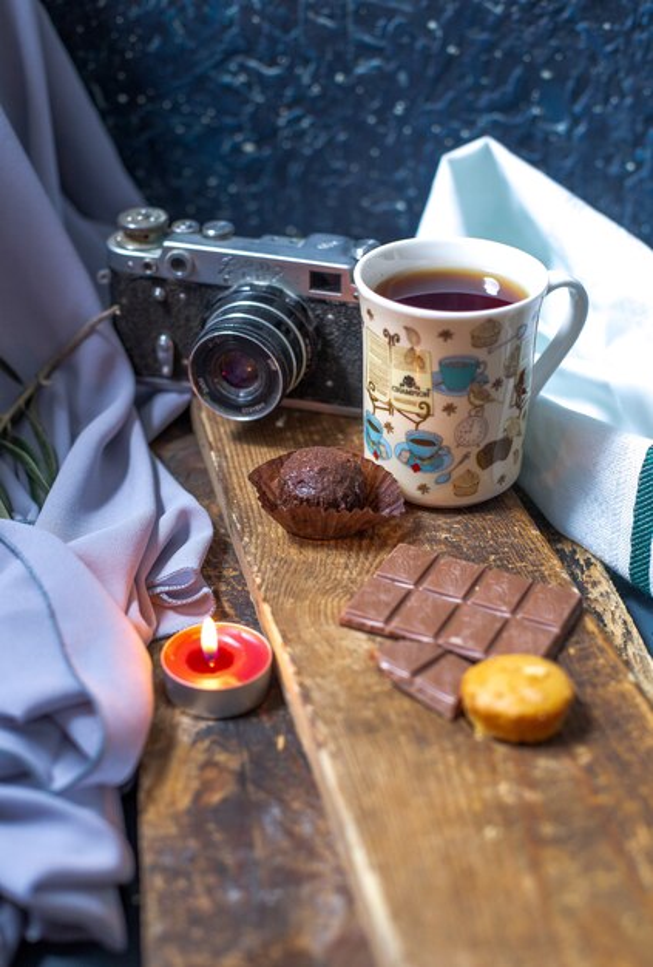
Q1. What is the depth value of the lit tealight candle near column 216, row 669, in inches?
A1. about 24.6 in

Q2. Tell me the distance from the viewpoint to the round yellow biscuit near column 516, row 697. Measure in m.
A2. about 0.572 m

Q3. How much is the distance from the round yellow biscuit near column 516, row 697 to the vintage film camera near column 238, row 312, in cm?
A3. about 22.3 cm

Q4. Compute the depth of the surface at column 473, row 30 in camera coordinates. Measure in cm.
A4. about 81.9 cm

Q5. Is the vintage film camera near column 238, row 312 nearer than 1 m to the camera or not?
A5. yes

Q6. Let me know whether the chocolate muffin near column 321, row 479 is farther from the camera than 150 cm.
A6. no

